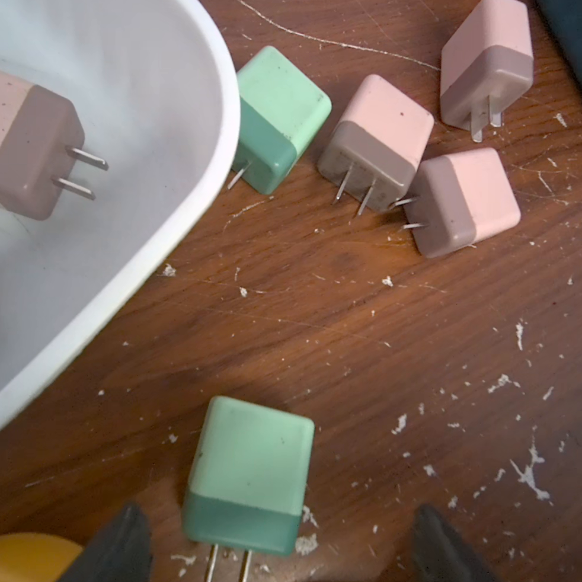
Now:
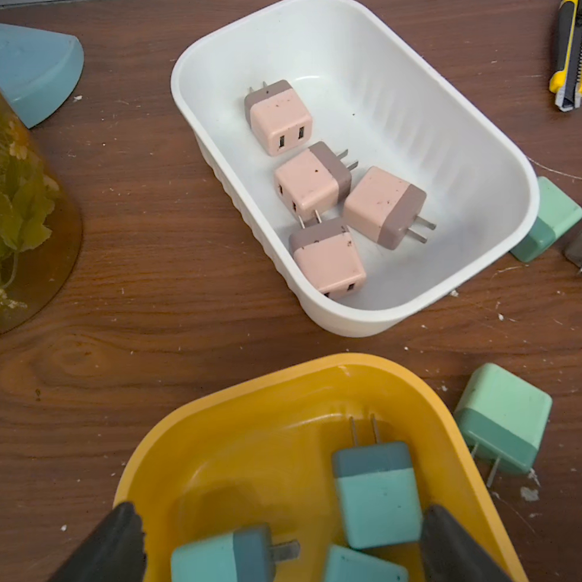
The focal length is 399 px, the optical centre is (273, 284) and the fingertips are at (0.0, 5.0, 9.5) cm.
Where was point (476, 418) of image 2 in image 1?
[207, 506]
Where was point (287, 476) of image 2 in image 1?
out of view
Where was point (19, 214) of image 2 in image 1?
out of view
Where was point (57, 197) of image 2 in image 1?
out of view
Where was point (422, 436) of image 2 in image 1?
out of view
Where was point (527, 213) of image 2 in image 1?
[222, 129]
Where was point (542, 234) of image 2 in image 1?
[276, 152]
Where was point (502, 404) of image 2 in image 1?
[243, 469]
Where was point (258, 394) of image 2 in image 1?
out of view
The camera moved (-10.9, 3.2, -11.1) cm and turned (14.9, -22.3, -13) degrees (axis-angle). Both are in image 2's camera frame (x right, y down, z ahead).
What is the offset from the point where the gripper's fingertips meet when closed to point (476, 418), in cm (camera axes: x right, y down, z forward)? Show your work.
Same point in image 1: (207, 506)
Lens distortion: small
With the camera's turn undone = (207, 506) rotated by (-14.9, 22.3, 13) degrees = (295, 656)
Shift in y = 656 - 418 = 238 px
Pixels from centre = 656 - 284 = 372 px
Depth = (focal length * move down - pixels from centre * move ahead) / shift = (399 * 3.2 - 372 * (-11.1)) / 238 = (1276.8 - (-4129.2)) / 238 = 5406 / 238 = 22.7 cm
Right of the camera ≈ 11.5 cm
Down from the camera ≈ 7.0 cm
From the fingertips = (right, down, depth) - fingertips = (11.5, 7.0, 22.7) - (0.0, 5.0, 9.5) = (11.5, 2.0, 13.2) cm
Is that point where the fingertips would close? no
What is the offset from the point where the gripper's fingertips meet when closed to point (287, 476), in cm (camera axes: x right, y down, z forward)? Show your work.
Same point in image 1: out of view, so can't triangulate
Depth ≈ 23.7 cm
Right of the camera ≈ 0.8 cm
Down from the camera ≈ 10.6 cm
From the fingertips = (right, down, depth) - fingertips = (0.8, 10.6, 23.7) - (0.0, 5.0, 9.5) = (0.8, 5.6, 14.2) cm
Is that point where the fingertips would close? no
